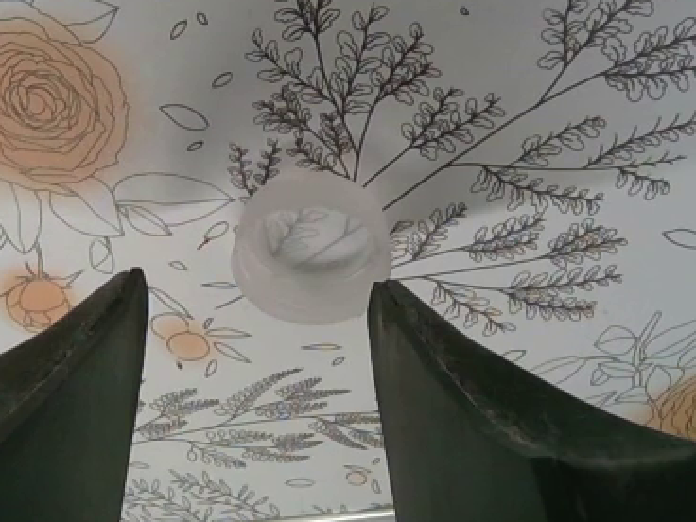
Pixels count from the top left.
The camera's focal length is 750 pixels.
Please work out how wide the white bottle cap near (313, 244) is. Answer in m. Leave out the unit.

0.034

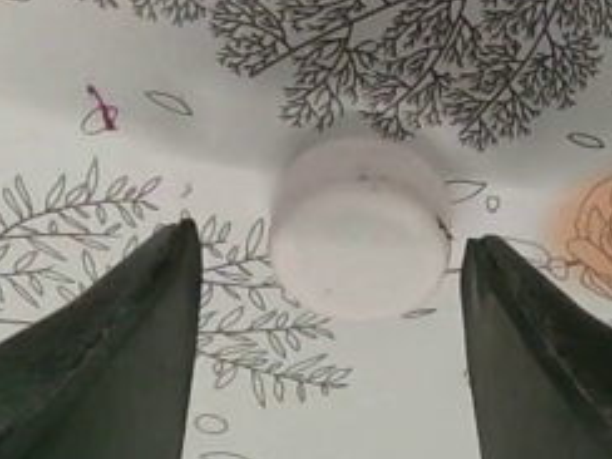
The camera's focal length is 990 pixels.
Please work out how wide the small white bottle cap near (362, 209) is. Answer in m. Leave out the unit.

0.027

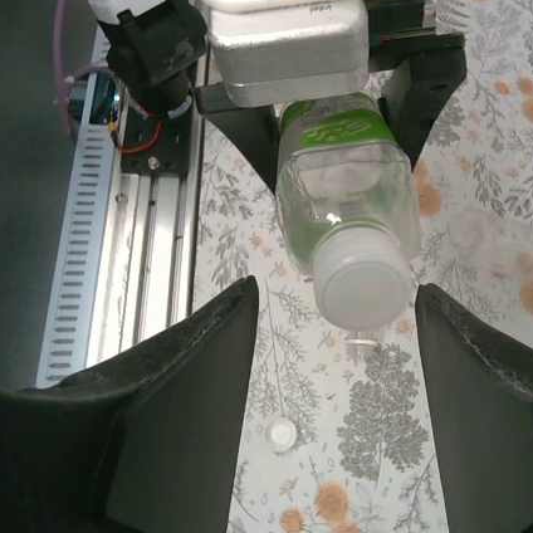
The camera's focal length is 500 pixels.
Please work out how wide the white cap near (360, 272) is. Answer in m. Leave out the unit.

0.031

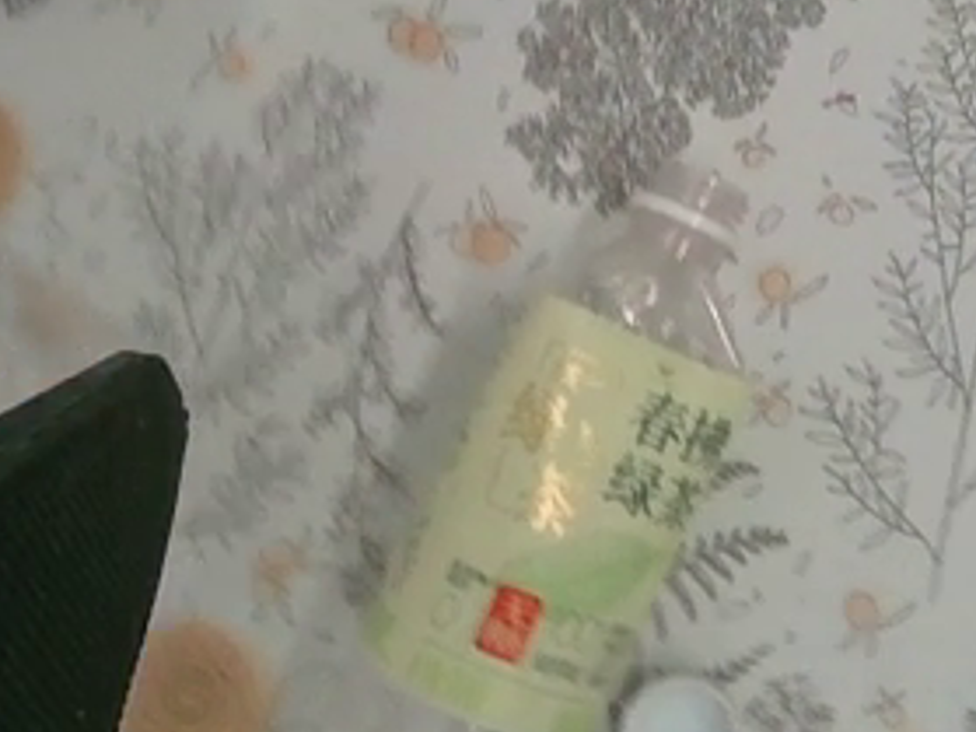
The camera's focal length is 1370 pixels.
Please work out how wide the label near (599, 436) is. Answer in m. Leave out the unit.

0.059

